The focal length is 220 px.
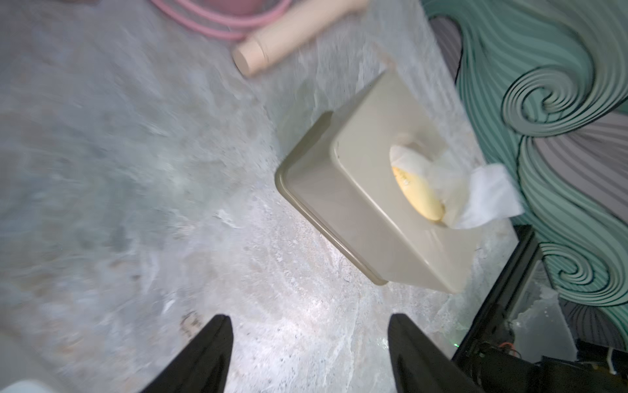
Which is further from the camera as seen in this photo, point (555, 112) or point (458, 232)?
point (555, 112)

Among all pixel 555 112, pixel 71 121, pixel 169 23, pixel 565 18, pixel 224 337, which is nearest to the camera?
pixel 224 337

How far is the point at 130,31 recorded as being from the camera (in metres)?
0.195

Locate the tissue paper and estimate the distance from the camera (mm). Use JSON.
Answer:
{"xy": [482, 194], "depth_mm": 170}

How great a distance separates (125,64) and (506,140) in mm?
608

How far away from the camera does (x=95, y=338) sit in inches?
6.34

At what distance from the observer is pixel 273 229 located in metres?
0.229

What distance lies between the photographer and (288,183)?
8.96 inches

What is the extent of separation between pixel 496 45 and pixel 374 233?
17.42 inches

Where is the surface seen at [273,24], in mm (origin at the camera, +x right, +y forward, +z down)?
(-37, 225, -169)

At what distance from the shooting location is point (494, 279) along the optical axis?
1.290ft

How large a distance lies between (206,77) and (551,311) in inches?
29.15

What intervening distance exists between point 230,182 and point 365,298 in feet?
0.659

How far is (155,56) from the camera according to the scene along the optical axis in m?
0.201

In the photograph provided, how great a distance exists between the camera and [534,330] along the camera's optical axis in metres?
0.426

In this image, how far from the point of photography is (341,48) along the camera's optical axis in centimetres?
29.9

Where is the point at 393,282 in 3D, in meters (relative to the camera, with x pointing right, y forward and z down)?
(0.111, 0.290, 0.101)

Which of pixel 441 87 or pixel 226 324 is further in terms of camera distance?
pixel 441 87
